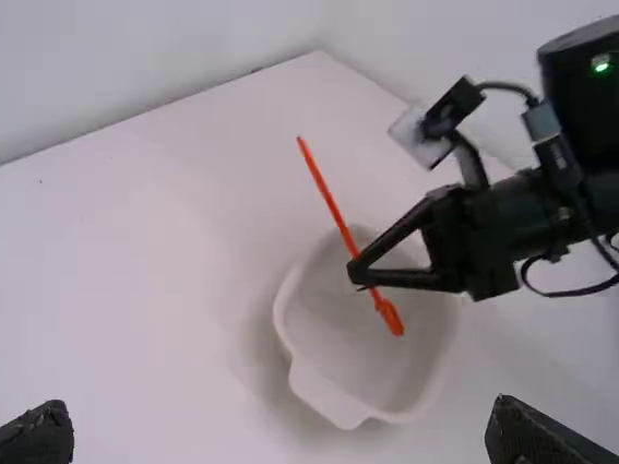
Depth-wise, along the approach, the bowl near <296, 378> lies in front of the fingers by 0.154 metres.
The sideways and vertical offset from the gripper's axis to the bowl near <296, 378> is 0.011 metres to the right and 0.121 metres down.
